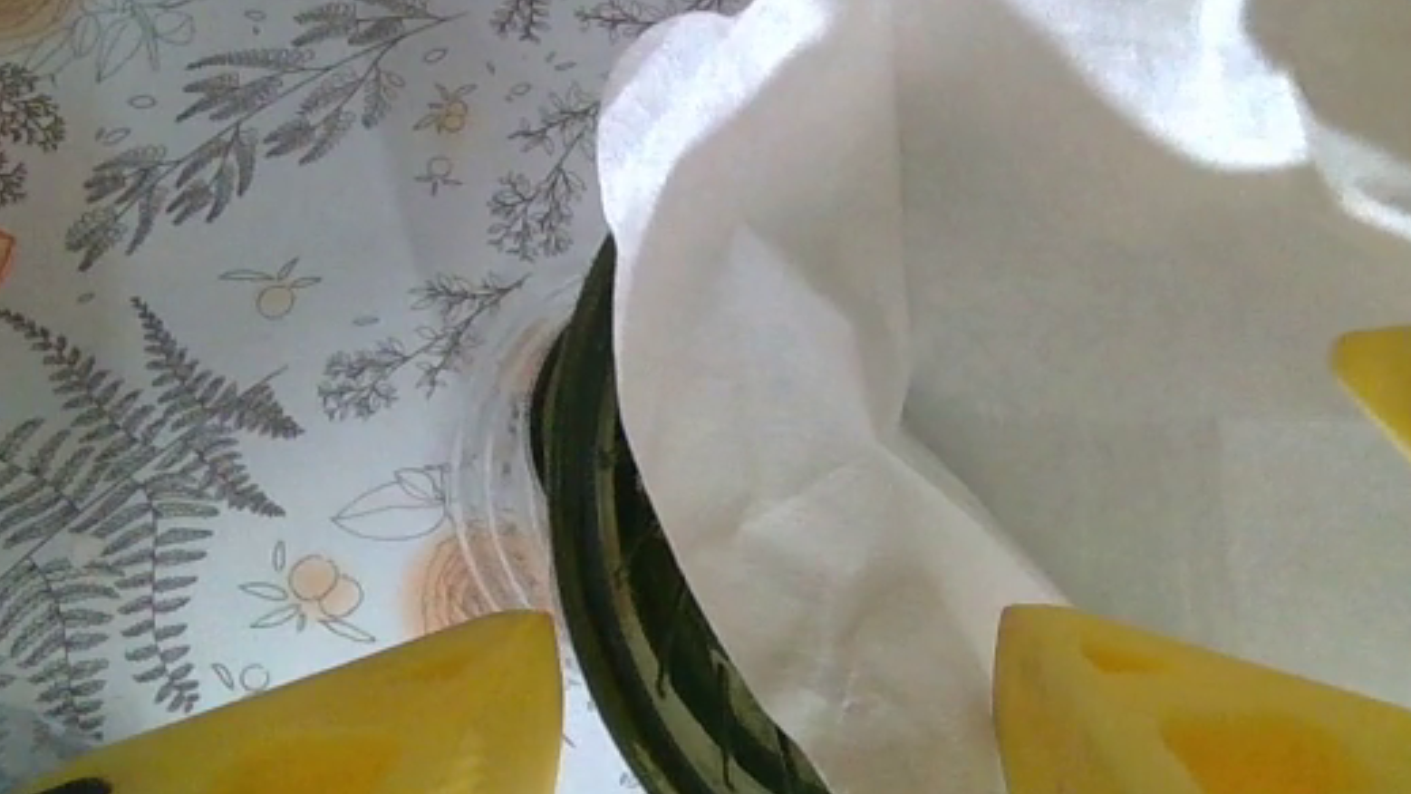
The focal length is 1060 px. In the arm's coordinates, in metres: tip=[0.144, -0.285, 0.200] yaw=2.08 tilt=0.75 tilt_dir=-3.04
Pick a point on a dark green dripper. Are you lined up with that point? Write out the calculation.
Dark green dripper: at (670, 675)
Going straight down, the gripper lands at: (776, 654)
Error right in the picture ≈ -0.004 m
Error up in the picture ≈ -0.005 m
Picture right, in the arm's axes = (cos(yaw), sin(yaw)) = (cos(2.08), sin(2.08)) = (-0.487, 0.873)
Picture up, in the arm's axes = (-sin(yaw), cos(yaw)) = (-0.873, -0.487)
Move = error right × picture right + error up × picture up = -0.004 × (-0.487, 0.873) + (-0.005) × (-0.873, -0.487) = (0.006, -0.001) m
New position = tip + move = (0.144, -0.285) + (0.006, -0.001) = (0.150, -0.286) m
Distance to move = √(0.006² + (-0.001)²) = 0.006 m
Lined up (within 0.02 m)? 0.006 < 0.02, so yes
